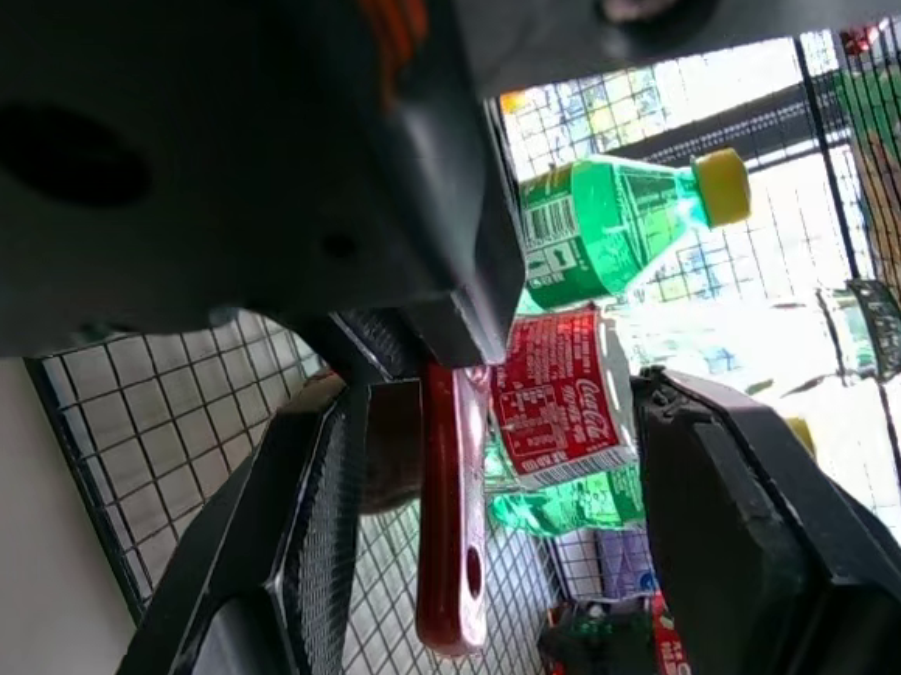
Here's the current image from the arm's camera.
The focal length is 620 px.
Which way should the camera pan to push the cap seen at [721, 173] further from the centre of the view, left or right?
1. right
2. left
2. left

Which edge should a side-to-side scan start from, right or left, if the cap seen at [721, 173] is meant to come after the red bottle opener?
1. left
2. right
1. left

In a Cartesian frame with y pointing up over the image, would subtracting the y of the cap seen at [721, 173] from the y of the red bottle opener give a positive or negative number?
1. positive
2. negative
2. negative

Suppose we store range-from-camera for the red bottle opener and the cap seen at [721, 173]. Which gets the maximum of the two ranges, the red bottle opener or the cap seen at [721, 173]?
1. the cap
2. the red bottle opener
1. the cap

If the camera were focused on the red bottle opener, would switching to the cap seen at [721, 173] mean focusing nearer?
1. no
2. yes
1. no

